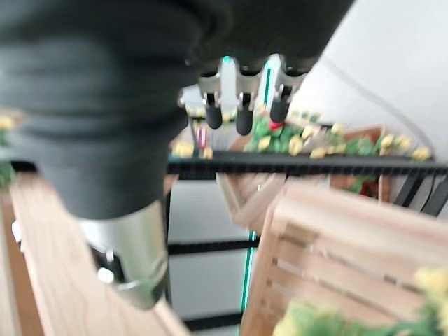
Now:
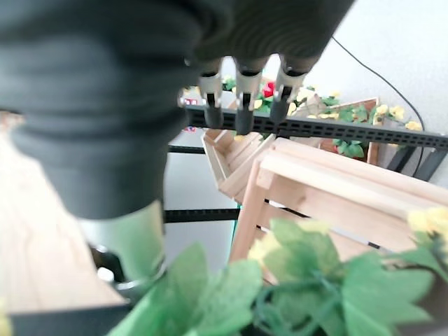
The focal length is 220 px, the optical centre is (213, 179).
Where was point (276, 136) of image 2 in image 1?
[286, 175]
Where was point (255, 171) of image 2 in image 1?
[270, 219]
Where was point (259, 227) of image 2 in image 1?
[275, 263]
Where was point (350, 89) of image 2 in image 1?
[355, 116]
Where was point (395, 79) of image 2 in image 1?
[399, 106]
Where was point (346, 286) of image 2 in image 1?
out of view
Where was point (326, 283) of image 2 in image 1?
out of view
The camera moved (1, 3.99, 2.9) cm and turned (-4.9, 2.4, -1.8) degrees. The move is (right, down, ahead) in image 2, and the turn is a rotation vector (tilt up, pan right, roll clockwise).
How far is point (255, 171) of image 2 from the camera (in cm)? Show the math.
Same point in image 1: (270, 219)
Lens distortion: small
Without the rotation = (270, 219) rotated by (4.9, -2.4, 1.8) degrees = (259, 201)
Disparity in y = 201 - 171 = 30 px
Pixels from centre = 201 - 179 = 22 px
Depth = (focal length × move down - pixels from centre × move ahead) / disparity = (220 × 3.99 - 22 × 2.9) / 30 = (877.8 - 63.8) / 30 = 814 / 30 = 27.1 cm
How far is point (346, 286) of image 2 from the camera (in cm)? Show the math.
Same point in image 1: out of view, so can't triangulate
Estimated depth ≈ 9.3 cm
